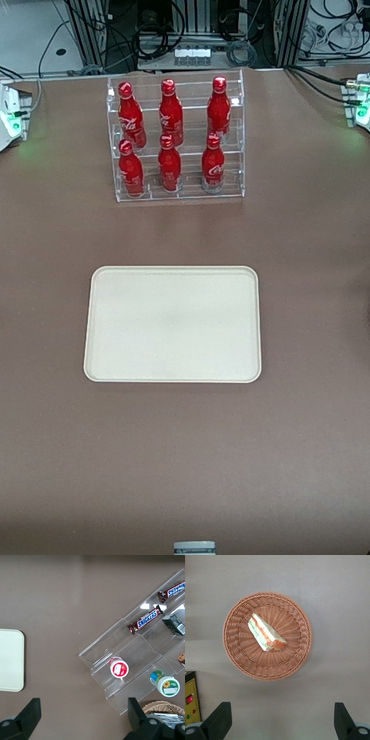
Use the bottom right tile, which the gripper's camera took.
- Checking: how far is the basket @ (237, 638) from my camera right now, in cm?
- Roughly 63.6 cm.
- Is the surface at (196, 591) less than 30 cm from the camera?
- No
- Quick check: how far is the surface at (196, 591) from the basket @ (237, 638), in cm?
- Best guess: 21.2 cm.
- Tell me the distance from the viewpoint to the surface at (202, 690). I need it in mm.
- Close to 700 mm.
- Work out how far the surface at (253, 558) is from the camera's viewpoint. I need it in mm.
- That's 599 mm.
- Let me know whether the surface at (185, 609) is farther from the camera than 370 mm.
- Yes
